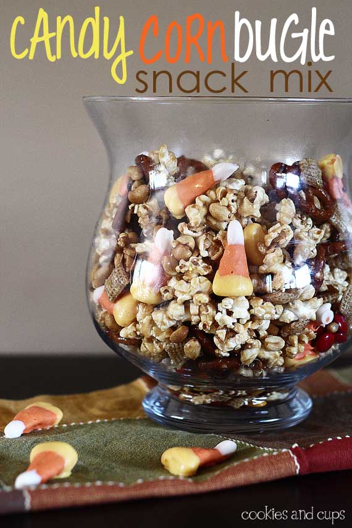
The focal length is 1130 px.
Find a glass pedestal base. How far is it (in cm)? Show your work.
Location: (225, 415)
Edges: (145, 411), (307, 415)
Span in pixels = √((307 - 145)² + (415 - 411)²) = 162 px
Physical span ≈ 8.8 cm
Depth = focal length · physical span / span in pixels = 1130 · 8.8 / 162 = 61.4 cm
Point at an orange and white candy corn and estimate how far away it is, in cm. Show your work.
Location: (233, 266)
Edges: (231, 296), (236, 220)
Span in pixels = √((236 - 231)² + (296 - 220)²) = 76 px
Physical span ≈ 3.8 cm
Depth = focal length · physical span / span in pixels = 1130 · 3.8 / 76 = 56.5 cm
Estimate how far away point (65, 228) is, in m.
0.822
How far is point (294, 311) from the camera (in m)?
0.569
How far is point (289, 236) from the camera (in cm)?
56.2
